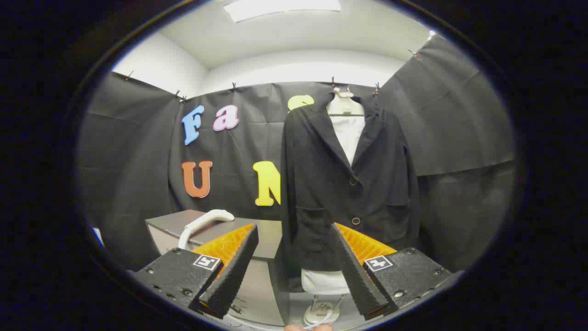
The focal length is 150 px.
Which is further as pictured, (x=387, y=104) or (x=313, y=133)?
(x=387, y=104)

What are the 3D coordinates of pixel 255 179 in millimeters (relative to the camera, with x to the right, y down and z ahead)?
(-264, 83, 892)

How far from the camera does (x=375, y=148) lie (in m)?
0.404

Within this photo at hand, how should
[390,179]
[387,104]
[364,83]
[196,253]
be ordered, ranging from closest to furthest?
[196,253]
[390,179]
[387,104]
[364,83]

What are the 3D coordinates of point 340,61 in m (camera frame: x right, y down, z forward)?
(0.418, -1.216, 1.042)

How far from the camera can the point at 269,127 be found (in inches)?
36.41

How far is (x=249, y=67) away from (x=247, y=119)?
2.580 feet

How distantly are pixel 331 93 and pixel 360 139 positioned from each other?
252 mm

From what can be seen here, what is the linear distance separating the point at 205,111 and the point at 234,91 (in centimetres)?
29.3

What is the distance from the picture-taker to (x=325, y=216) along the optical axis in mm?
378

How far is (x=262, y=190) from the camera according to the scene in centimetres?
87.8

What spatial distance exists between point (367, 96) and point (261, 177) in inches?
42.45

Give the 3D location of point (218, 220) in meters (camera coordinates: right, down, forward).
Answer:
(-0.332, 0.250, 0.519)

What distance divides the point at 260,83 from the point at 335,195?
1138 millimetres

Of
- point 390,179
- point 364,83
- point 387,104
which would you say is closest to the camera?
point 390,179

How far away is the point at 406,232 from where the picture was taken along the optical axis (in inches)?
12.92

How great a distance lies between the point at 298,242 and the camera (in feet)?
1.266

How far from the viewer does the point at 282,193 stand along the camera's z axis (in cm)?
44.7

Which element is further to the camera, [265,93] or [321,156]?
[265,93]

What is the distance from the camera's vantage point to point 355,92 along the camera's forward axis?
0.977 m

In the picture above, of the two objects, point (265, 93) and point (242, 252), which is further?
point (265, 93)

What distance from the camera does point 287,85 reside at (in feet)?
3.122

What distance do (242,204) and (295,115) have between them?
2.329 ft
